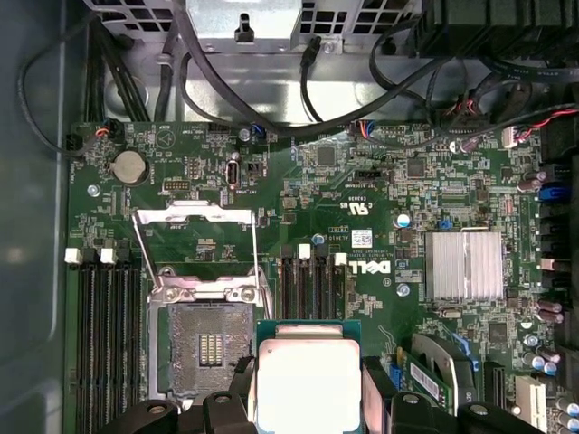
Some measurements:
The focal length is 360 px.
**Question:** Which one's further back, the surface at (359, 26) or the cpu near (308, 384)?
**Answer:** The surface at (359, 26).

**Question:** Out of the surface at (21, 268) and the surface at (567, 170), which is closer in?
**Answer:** The surface at (21, 268).

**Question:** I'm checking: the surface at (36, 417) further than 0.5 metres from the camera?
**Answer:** No.

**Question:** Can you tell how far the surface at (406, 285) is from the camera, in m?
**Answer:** Approx. 0.23 metres.

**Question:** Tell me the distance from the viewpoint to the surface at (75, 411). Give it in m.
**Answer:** Approx. 0.22 metres.

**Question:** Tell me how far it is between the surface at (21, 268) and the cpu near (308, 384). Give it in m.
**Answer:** Approx. 0.16 metres.

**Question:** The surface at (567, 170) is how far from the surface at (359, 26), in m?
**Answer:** Approx. 0.16 metres.

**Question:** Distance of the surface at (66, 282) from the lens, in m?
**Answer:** Approx. 0.22 metres.

